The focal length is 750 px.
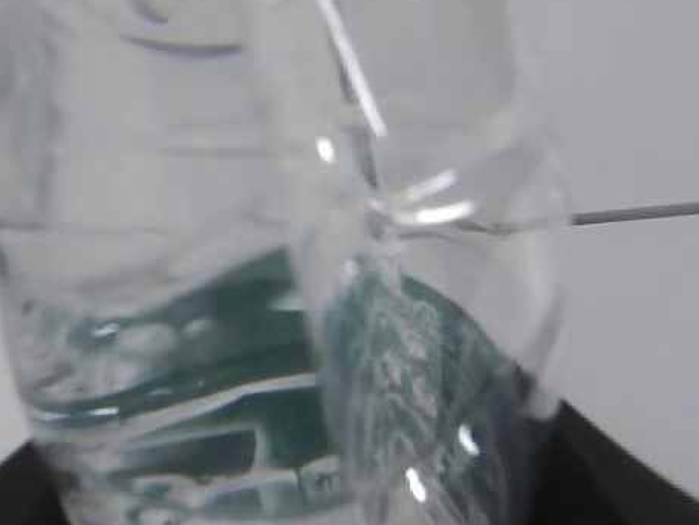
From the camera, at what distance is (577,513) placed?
85 mm

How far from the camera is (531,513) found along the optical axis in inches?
3.91

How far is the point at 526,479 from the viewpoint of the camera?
0.101m

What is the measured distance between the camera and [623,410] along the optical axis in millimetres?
278

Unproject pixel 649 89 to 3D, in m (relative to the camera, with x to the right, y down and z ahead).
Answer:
(0.101, -0.058, 0.258)

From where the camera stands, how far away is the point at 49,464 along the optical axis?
0.282 ft

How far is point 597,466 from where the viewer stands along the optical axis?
8.8 cm

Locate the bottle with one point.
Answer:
(269, 286)

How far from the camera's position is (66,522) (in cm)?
8.4

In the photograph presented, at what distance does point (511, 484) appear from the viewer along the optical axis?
4.18 inches

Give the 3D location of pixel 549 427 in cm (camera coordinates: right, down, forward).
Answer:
(2.6, 2.1, 9.9)
